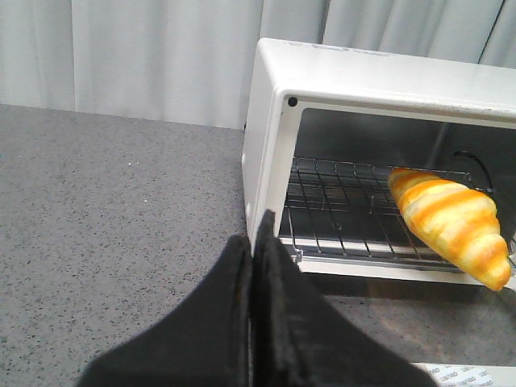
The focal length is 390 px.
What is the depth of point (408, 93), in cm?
33.0
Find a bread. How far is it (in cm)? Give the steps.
Location: (452, 217)
Edge pixels: (433, 250), (474, 190)
Size in pixels = sqrt((474 - 433)^2 + (250 - 190)^2) = 73 px
Actual size: about 6.8 cm
Distance = focal length * actual size / size in pixels = 390 * 6.8 / 73 = 36.3 cm
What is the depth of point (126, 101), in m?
0.714
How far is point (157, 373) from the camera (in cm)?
5.2
